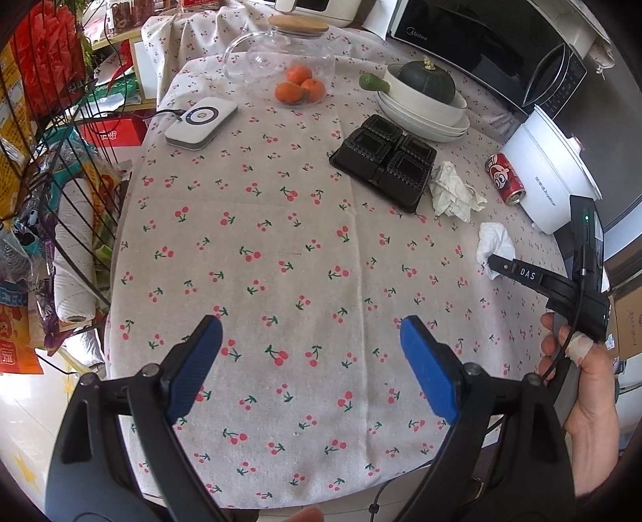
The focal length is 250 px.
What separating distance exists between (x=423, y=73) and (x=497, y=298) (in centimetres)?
34.0

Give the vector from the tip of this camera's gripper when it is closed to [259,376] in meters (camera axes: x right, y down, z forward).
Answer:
(-0.038, 0.057, 0.034)

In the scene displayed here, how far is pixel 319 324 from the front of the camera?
192mm

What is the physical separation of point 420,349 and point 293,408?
12.0cm

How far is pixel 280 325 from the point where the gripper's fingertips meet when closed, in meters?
0.063

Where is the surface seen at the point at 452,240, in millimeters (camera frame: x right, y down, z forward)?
(173, -15, 266)

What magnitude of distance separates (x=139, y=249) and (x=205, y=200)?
0.078 m

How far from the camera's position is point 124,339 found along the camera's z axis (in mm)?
148

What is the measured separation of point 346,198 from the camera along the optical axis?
25.1 cm

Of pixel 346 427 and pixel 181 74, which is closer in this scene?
pixel 346 427

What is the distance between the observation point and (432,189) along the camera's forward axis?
27.4 cm

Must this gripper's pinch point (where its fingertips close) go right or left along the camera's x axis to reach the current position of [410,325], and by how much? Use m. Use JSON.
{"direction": "right", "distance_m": 0.045}

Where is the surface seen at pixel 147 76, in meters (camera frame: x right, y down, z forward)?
(-0.370, -0.400, 0.357)

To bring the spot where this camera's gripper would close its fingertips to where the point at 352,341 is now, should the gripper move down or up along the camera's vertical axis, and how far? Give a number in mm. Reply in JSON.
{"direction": "down", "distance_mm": 37}

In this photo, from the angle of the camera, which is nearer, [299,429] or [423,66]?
[299,429]

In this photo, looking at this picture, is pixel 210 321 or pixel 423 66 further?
pixel 423 66

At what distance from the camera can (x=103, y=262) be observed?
0.195 m

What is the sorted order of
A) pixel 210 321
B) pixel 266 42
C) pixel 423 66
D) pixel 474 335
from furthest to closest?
pixel 423 66 → pixel 266 42 → pixel 474 335 → pixel 210 321

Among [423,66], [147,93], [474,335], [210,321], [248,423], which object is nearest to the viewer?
[210,321]

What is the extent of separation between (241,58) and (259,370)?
0.459 metres

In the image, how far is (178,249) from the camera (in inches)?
7.55

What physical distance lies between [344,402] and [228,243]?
164 mm

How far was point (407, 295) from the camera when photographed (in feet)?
0.722

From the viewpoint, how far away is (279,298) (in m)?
0.195

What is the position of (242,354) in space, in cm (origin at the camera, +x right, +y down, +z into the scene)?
(-5.1, 7.6, 16.9)

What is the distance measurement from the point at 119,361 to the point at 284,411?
0.138 metres

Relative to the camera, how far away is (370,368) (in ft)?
0.602
